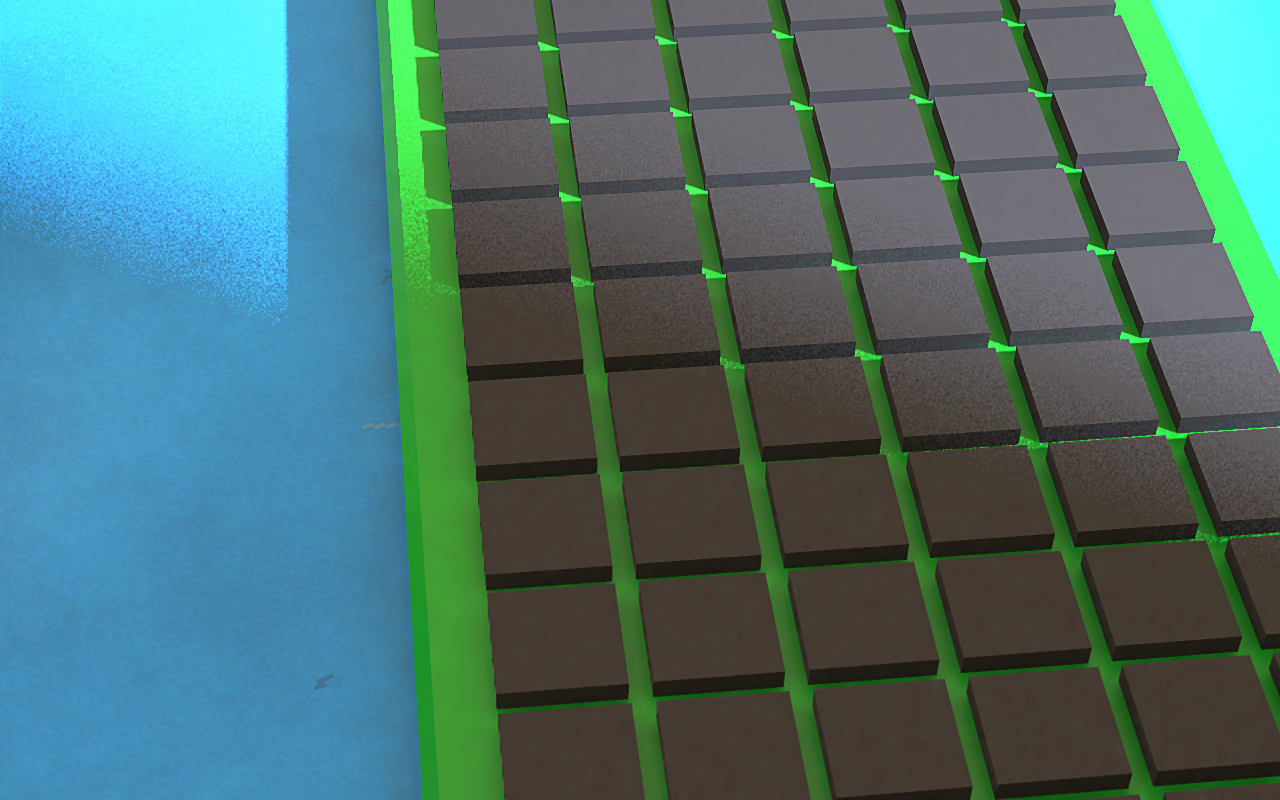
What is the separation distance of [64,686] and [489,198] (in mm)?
97

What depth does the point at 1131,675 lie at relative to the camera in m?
0.286

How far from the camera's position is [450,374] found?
0.325 metres

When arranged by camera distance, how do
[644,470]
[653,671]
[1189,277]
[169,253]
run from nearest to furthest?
1. [653,671]
2. [644,470]
3. [1189,277]
4. [169,253]

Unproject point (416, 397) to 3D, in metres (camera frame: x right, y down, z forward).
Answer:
(-0.031, 0.000, 0.322)

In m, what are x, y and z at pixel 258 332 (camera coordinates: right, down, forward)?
(-0.057, -0.010, 0.351)

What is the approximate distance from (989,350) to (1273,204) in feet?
0.253

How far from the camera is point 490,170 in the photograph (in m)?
0.353

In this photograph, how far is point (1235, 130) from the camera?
391 mm

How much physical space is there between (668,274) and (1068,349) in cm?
5.8

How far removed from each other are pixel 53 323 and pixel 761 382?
10.9 cm

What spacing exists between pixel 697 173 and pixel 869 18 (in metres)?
0.047

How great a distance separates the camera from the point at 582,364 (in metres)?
0.325

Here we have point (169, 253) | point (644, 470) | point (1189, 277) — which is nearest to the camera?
point (644, 470)

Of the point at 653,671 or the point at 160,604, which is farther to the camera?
the point at 160,604

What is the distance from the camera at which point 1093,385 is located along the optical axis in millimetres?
322

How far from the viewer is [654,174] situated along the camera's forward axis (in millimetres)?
353

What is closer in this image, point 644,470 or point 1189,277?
point 644,470

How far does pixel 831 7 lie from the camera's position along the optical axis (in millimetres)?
384

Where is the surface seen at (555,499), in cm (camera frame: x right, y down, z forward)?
(-1.1, 1.3, 30.5)

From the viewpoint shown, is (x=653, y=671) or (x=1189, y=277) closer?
(x=653, y=671)

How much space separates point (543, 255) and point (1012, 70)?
86 millimetres

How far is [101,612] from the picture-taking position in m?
0.312
